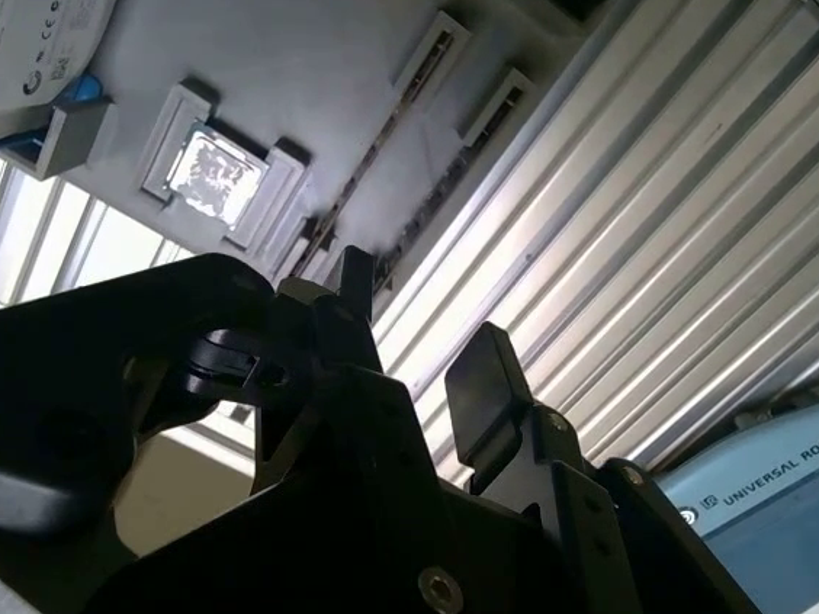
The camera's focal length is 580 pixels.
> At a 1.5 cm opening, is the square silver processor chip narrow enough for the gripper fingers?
No.
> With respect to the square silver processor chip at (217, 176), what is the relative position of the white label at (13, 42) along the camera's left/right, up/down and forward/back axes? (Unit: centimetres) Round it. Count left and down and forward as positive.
(+5, -3, -7)
